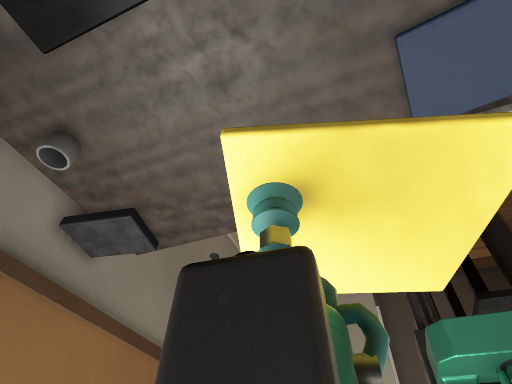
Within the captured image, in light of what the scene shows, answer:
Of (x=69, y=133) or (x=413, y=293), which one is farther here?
(x=413, y=293)

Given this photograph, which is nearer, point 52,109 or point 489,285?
point 52,109

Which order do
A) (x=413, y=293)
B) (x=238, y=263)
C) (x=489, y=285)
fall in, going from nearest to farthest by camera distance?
(x=238, y=263) → (x=413, y=293) → (x=489, y=285)

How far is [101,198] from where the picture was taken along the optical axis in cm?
80.1

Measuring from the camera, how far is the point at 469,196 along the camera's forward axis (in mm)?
131

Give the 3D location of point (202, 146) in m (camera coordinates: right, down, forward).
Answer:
(-0.118, -0.101, 0.675)

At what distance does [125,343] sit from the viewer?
3.159 feet

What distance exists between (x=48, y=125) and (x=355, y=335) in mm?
2167

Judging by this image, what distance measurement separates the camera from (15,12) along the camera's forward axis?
49.0 cm

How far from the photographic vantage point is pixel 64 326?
31.29 inches

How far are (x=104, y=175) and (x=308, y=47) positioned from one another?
551mm

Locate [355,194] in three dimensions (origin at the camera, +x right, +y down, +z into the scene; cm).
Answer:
(4.3, 0.1, 13.1)

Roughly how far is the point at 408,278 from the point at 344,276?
37 mm

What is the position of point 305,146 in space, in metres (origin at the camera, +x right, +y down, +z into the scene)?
(0.019, -0.017, 0.115)

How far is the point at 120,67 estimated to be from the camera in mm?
558

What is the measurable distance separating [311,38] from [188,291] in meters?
0.54

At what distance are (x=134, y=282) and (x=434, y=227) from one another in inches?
43.80

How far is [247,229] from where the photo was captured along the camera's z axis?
5.83 inches

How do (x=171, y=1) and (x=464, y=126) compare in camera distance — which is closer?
(x=464, y=126)

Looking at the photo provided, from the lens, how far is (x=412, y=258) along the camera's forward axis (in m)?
0.16

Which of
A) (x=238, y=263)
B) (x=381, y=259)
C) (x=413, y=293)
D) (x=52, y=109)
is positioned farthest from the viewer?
(x=413, y=293)

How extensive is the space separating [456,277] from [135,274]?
2.31 meters

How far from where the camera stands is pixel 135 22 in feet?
1.66
